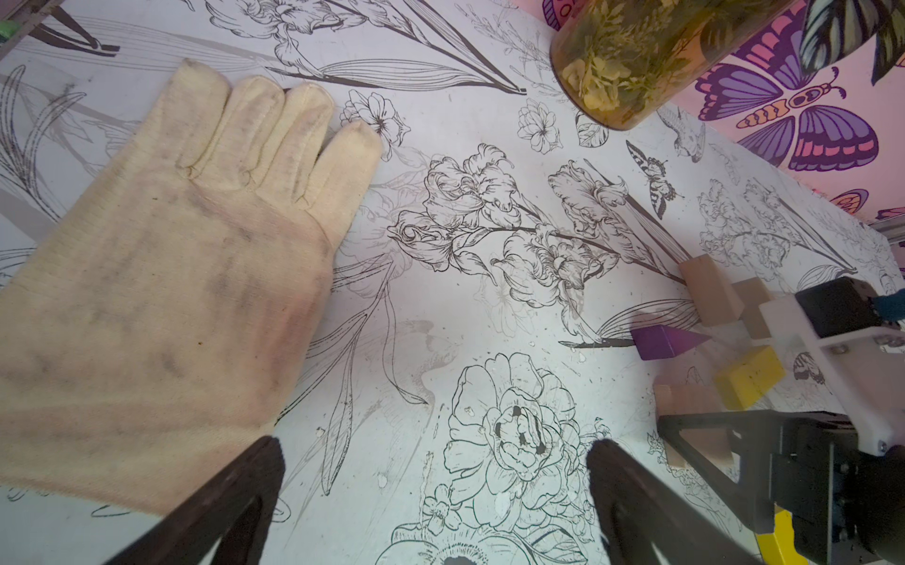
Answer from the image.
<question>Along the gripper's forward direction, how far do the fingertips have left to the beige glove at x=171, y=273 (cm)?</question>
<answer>Close to 9.2 cm.</answer>
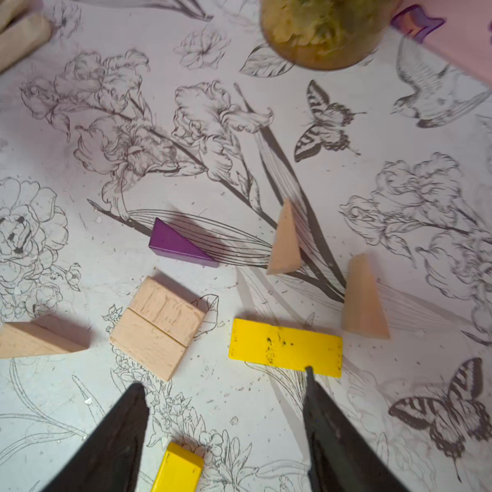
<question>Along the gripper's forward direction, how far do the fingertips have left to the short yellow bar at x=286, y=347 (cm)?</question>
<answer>Close to 10.3 cm.</answer>
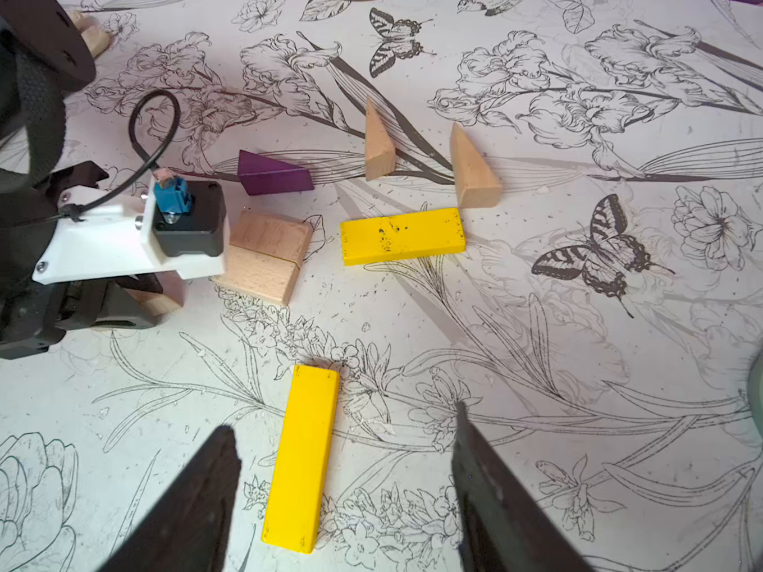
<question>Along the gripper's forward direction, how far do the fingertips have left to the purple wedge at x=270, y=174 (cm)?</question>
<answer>Close to 22.7 cm.</answer>
